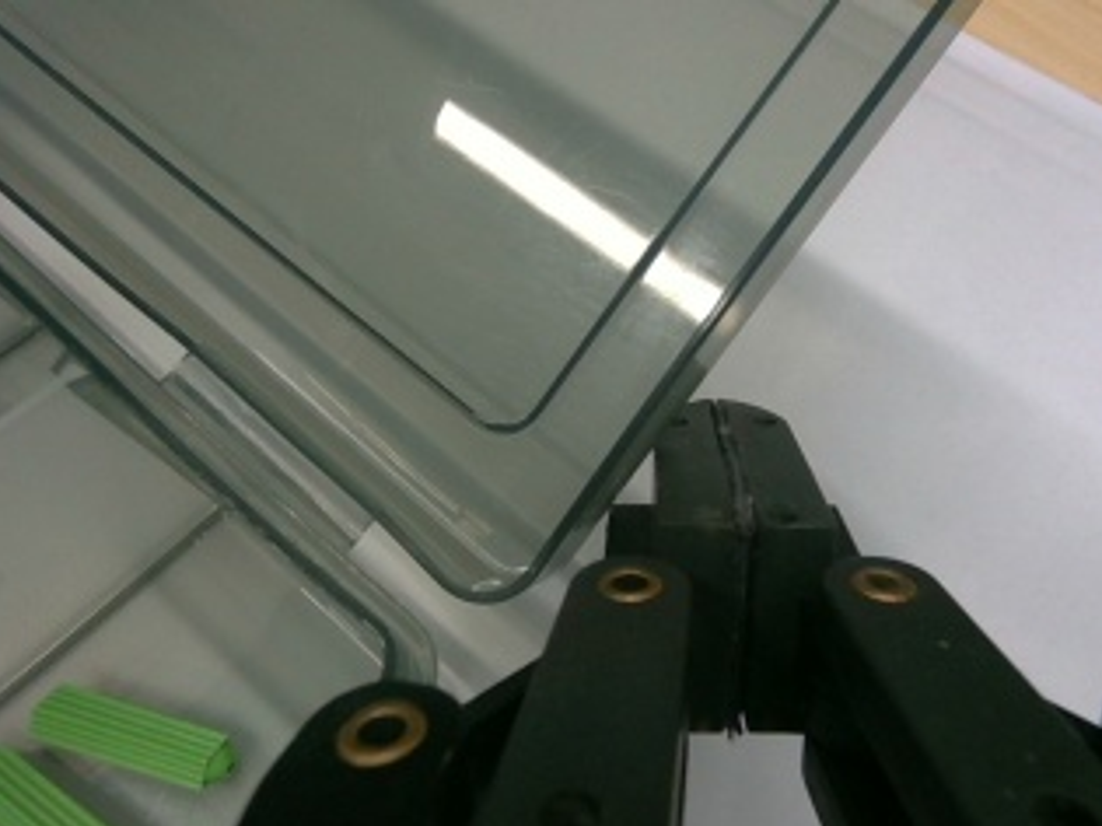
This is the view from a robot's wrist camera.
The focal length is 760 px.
The small green plastic stick at (92, 726), length end to end? Measure in inches. Round it.
Answer: 1 in
